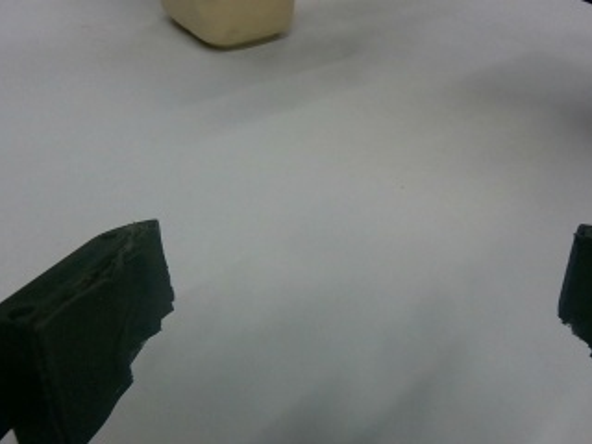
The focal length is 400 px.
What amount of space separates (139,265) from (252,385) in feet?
0.27

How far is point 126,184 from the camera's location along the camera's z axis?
20.1cm

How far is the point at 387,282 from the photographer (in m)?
0.18

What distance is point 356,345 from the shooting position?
6.13 inches

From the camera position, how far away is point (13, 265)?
16.7cm

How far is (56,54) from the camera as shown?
27.1 cm

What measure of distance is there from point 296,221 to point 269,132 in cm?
7.1

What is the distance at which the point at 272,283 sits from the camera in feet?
0.56

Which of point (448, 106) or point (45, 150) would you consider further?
point (448, 106)

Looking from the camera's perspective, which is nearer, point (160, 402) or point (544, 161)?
point (160, 402)

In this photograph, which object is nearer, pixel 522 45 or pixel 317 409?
pixel 317 409

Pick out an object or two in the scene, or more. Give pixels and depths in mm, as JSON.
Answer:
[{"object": "cream container", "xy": [230, 21], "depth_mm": 278}]

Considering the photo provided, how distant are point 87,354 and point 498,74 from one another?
13.93 inches

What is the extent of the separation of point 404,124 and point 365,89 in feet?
0.14

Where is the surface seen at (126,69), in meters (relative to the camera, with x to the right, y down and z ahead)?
(-0.109, -0.099, 0.268)

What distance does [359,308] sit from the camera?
0.17 meters

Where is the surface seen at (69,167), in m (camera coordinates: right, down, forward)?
(-0.111, -0.027, 0.205)

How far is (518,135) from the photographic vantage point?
0.863ft
